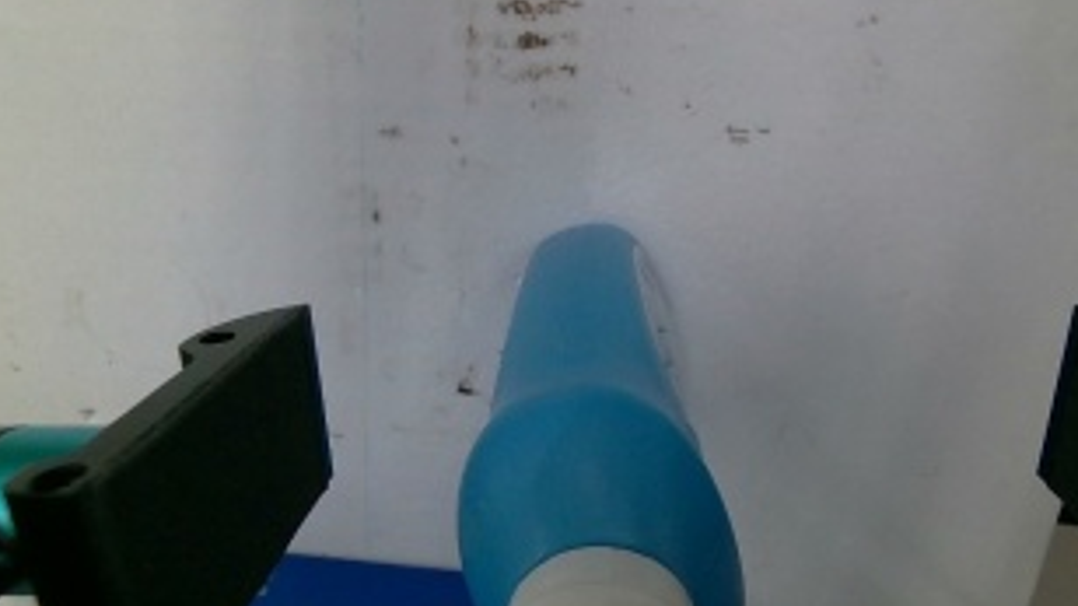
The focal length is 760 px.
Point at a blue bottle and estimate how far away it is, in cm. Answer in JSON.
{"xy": [596, 534], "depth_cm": 12.6}
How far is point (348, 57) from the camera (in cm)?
26.8
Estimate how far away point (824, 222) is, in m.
0.289
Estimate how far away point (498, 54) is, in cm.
26.8
